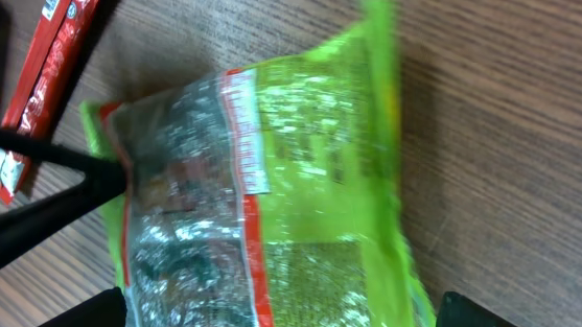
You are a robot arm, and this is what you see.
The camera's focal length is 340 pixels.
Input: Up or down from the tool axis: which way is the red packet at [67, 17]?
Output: up
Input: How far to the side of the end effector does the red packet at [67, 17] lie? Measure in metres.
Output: 0.111m left
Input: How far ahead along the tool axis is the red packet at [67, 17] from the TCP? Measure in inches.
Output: 4.7in
